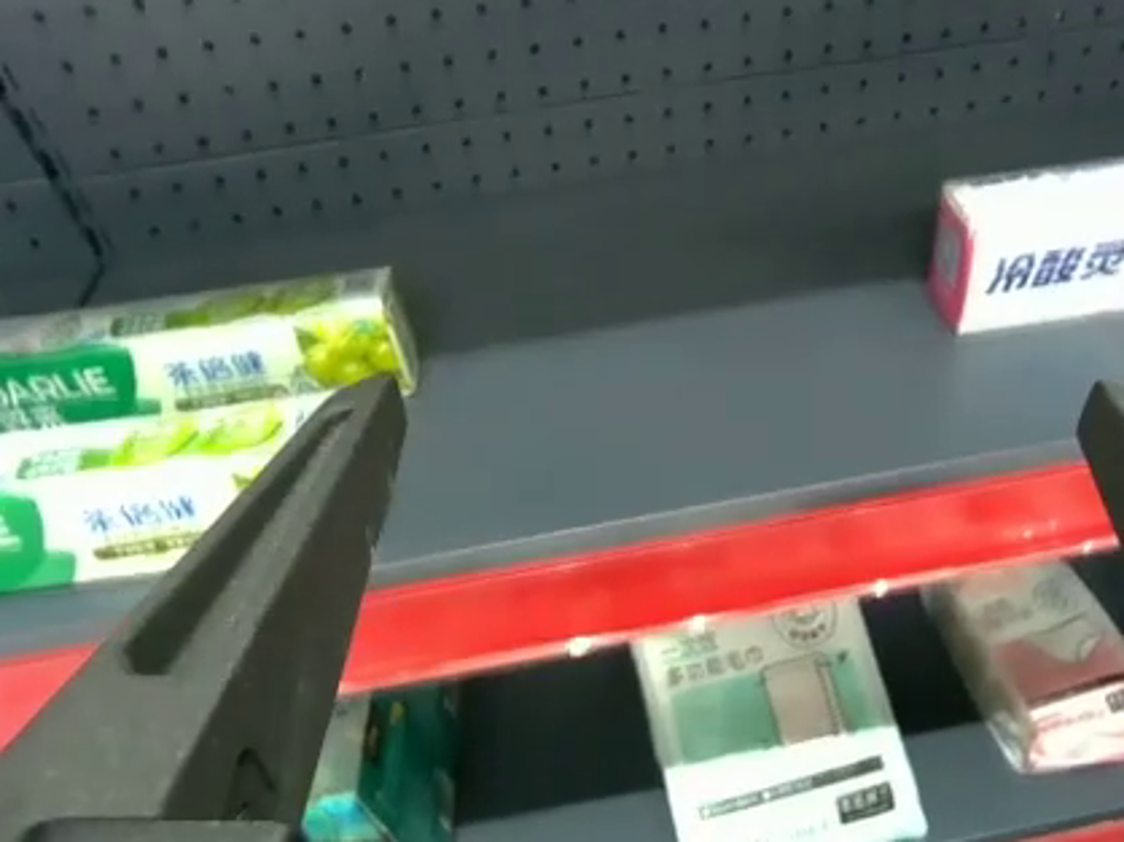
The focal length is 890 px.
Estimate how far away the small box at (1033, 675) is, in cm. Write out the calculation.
Physical size ~ 12.8 cm
Endpoints: (979, 703), (1121, 632)
Size in pixels = sqrt((1121 - 979)**2 + (703 - 632)**2) = 159 px
Depth = focal length * physical size / size in pixels = 890 * 12.8 / 159 = 71.6 cm
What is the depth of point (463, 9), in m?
0.499
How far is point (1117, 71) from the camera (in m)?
0.571
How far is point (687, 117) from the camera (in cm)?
55.1
